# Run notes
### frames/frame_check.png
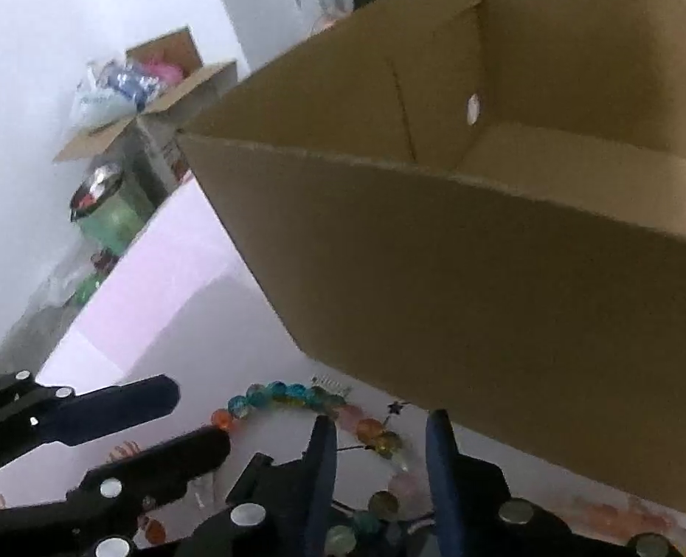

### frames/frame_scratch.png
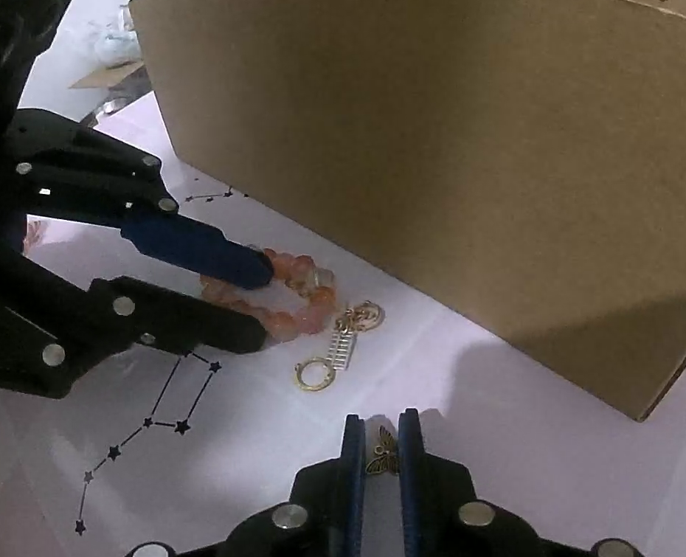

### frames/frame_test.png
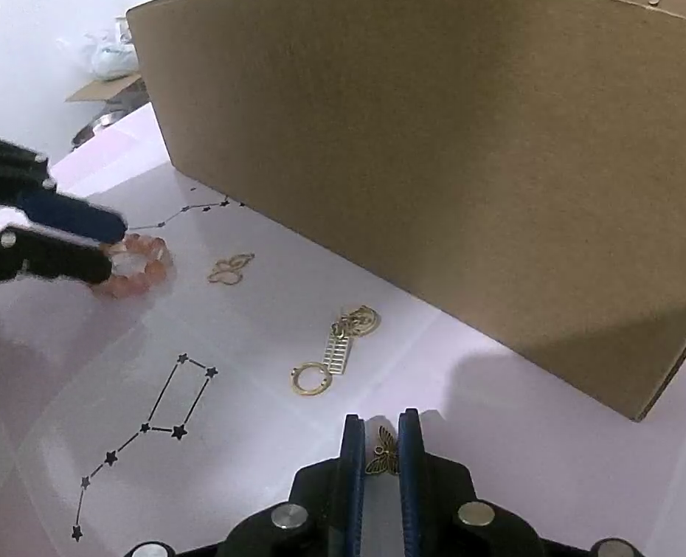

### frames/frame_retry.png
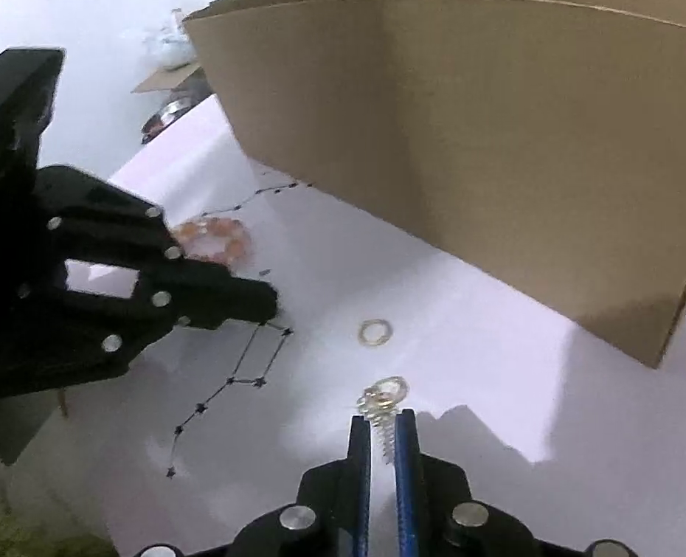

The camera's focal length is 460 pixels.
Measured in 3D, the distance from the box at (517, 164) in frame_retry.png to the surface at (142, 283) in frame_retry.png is 146 mm.
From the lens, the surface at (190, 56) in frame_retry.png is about 1223 mm away.
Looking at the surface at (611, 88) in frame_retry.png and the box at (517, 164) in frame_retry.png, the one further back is the box at (517, 164) in frame_retry.png.
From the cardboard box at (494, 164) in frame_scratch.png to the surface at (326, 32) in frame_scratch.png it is 61 mm.
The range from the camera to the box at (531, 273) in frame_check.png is 78 mm.
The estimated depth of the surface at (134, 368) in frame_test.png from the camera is 163 mm.
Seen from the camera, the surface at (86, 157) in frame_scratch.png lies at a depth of 158 mm.
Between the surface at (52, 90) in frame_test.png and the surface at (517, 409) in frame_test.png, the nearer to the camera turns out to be the surface at (517, 409) in frame_test.png.
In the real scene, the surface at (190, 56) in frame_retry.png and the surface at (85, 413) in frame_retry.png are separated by 1317 mm, point to point.
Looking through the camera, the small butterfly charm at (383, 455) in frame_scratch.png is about 125 mm away.
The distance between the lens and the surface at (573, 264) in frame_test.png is 104 mm.
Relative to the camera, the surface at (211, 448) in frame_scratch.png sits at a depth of 134 mm.
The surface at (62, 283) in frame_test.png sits 216 mm from the camera.
